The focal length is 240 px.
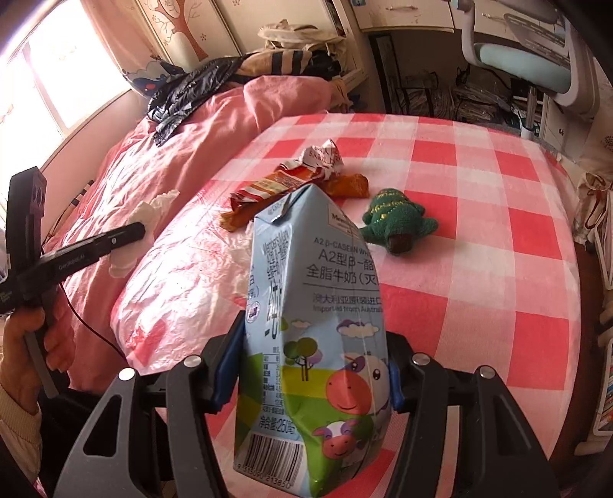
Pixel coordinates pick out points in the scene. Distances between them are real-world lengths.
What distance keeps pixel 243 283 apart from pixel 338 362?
0.149 meters

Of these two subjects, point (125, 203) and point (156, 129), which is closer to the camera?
point (125, 203)

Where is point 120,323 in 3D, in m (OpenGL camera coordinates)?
(-0.233, -0.083, -0.219)

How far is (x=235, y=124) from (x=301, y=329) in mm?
474

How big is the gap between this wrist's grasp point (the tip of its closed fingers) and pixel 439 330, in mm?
86

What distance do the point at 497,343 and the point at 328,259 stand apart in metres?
0.129

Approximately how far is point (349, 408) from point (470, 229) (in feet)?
0.574

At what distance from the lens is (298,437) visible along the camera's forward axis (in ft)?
0.204

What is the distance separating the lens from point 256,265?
10.2 cm

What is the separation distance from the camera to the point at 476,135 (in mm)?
229

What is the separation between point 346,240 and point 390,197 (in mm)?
107

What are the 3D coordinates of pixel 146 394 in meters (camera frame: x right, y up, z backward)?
(-0.057, -0.049, -0.059)

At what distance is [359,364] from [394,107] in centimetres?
135.7

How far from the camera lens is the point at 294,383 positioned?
0.233 ft

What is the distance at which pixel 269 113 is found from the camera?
1.435 feet

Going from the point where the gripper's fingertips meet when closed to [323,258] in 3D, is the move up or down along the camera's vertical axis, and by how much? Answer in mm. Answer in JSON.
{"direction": "up", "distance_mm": 36}

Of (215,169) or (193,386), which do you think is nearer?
(193,386)

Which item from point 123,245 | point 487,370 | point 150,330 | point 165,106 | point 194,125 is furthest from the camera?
point 165,106

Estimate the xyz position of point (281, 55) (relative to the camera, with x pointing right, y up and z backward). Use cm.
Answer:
(-7.3, 60.2, -50.7)

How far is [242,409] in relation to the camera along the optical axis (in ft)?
0.256

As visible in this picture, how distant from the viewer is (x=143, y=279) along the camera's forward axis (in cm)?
25.9

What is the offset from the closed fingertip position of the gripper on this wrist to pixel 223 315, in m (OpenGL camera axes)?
(-0.074, -0.014, -0.064)

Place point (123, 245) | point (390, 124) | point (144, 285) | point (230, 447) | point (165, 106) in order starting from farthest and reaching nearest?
point (165, 106), point (390, 124), point (144, 285), point (123, 245), point (230, 447)

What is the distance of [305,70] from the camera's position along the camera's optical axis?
571 millimetres

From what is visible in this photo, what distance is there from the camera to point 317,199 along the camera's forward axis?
9.8cm

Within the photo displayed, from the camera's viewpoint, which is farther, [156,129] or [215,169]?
[156,129]

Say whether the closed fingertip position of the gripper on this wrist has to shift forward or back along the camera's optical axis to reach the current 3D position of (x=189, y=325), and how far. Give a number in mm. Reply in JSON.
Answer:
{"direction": "forward", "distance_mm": 68}
